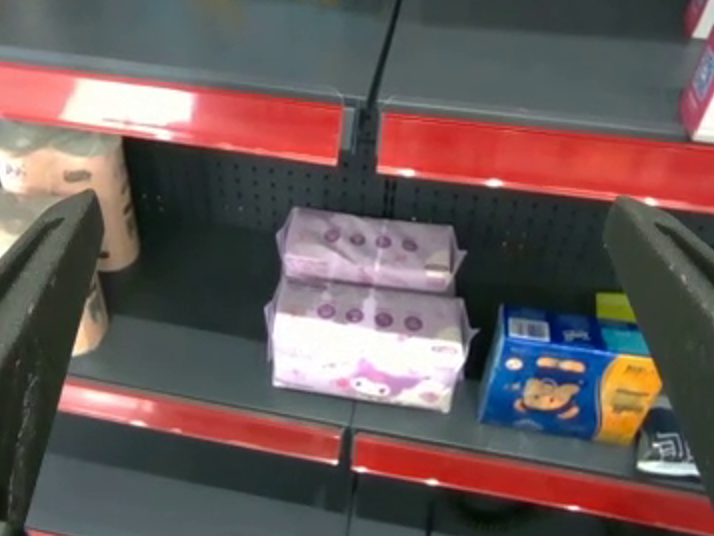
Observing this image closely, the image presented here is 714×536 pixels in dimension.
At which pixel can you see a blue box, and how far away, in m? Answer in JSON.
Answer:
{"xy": [563, 373], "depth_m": 0.622}

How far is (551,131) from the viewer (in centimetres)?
39.6

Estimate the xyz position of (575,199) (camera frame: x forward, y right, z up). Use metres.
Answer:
(0.782, 0.249, 0.080)

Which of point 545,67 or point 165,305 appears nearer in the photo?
point 545,67

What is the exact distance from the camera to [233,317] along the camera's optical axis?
750 mm

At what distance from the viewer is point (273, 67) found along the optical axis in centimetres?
41.8

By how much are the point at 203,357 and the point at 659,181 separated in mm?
479

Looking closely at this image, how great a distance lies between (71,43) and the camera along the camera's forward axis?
1.377 ft

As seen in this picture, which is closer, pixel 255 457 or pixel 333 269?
pixel 333 269

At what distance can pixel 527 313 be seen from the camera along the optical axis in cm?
62.4

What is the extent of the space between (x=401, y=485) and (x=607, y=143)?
693 mm

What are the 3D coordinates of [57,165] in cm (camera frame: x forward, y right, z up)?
(60.9, -28.8, 9.8)

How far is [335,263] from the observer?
27.03 inches

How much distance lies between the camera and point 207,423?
65.9cm

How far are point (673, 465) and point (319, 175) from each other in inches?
18.76

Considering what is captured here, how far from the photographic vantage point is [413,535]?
918 mm

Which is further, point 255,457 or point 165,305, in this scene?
point 255,457

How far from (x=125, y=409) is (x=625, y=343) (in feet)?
1.579
